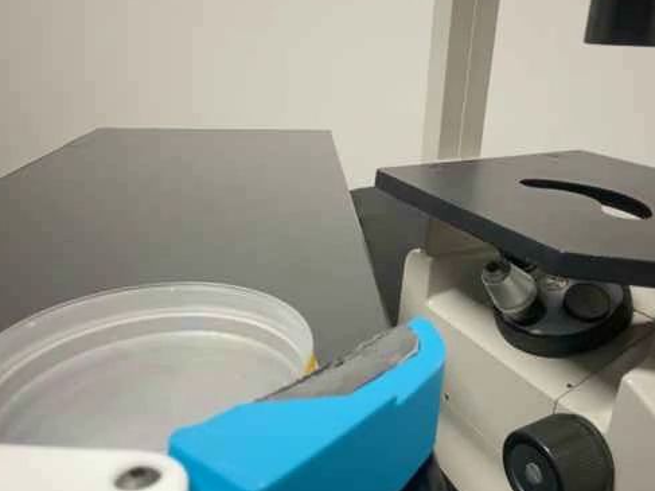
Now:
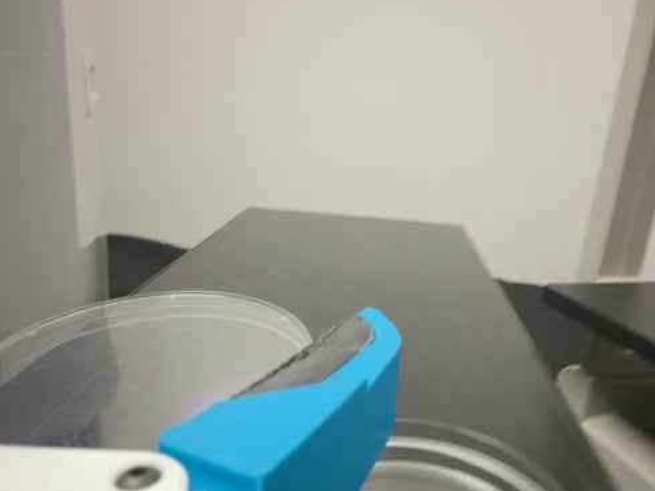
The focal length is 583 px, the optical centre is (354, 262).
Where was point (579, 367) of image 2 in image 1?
[420, 250]
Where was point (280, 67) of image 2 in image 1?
out of view
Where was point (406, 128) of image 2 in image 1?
[277, 37]
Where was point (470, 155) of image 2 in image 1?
[346, 62]
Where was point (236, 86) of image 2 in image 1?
[81, 1]
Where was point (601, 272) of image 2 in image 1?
[440, 153]
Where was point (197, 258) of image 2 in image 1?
[14, 181]
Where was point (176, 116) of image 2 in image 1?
[19, 39]
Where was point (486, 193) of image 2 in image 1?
[367, 101]
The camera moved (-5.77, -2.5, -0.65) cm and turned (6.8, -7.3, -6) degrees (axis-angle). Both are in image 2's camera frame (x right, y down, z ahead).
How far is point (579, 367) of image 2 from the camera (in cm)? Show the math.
Same point in image 1: (420, 250)
Lens distortion: small
With the camera's turn undone = (420, 250) rotated by (-6.8, 7.3, 6) degrees = (495, 331)
Shift in x = 495 − 579 = -84 px
Pixels from centre = 495 − 354 = 141 px
Depth = (focal length × move right − pixels from centre × move ahead) ÷ shift = (583 × (-5.77) − 141 × (-0.65)) ÷ (-84) = (-3363.91 − (-91.65)) ÷ (-84) = -3272.26 ÷ (-84) = 39.0 cm
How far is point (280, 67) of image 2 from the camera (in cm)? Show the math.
Same point in image 1: out of view, so can't triangulate
Estimated depth ≈ 101.1 cm
